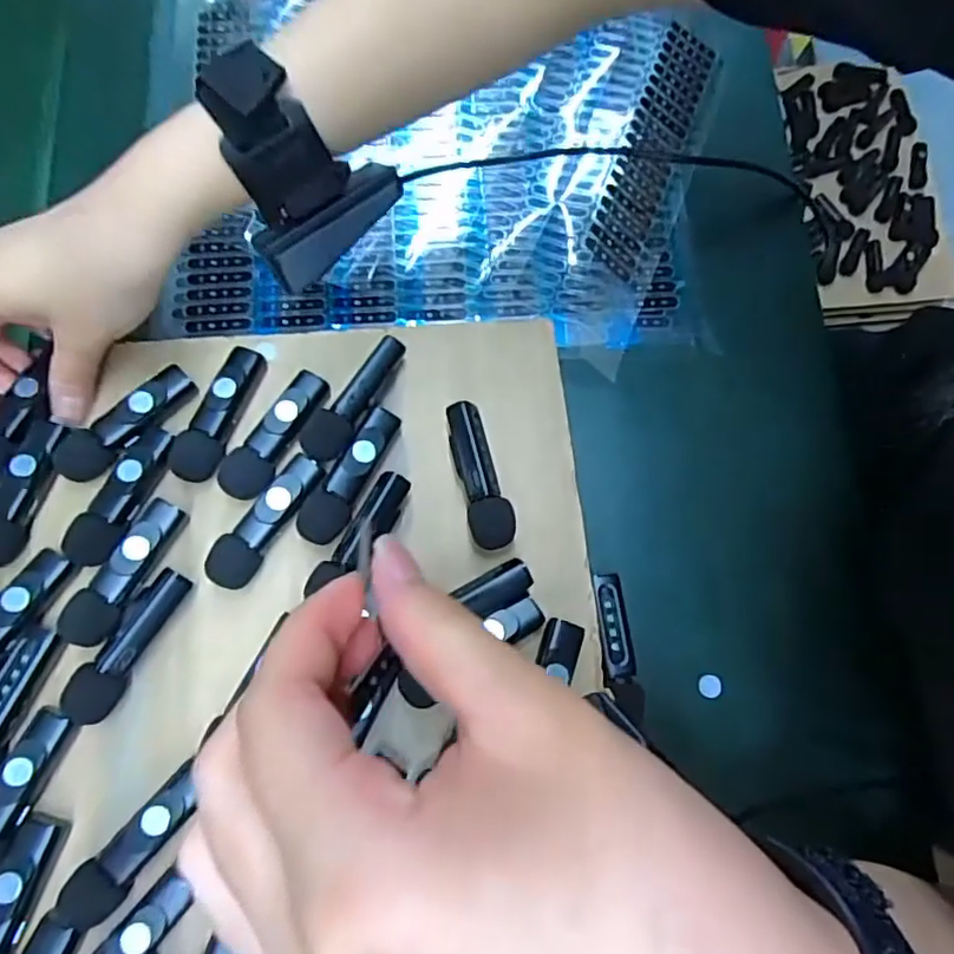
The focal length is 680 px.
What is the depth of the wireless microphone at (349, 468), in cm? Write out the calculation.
Opposite edges: (392, 413), (307, 540)
Real span parallel to the image plane ~ 6.7 cm
Span in the image = sqrt((392 - 307)**2 + (540 - 413)**2) = 153 px
Depth = focal length * real span / span in the image = 680 * 6.7 / 153 = 29.8 cm
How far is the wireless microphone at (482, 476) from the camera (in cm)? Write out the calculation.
Opposite edges: (461, 400), (499, 551)
Real span parallel to the image plane ~ 6.8 cm
Span in the image = sqrt((499 - 461)**2 + (551 - 400)**2) = 156 px
Depth = focal length * real span / span in the image = 680 * 6.8 / 156 = 29.6 cm
